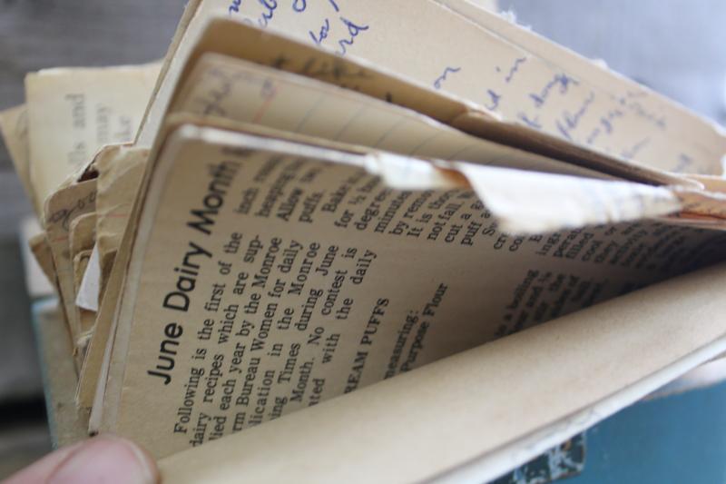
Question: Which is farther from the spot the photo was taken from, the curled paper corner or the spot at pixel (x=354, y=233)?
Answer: the spot at pixel (x=354, y=233)

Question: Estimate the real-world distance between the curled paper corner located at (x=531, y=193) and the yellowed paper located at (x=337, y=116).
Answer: around 53 mm

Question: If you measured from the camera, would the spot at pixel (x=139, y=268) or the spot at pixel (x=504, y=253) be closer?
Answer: the spot at pixel (x=139, y=268)

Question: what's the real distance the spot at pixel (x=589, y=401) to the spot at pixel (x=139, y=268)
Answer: around 129 mm

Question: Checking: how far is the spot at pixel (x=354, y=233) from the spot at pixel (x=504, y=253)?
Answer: around 59 mm

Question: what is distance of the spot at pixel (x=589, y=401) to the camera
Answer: around 258 mm

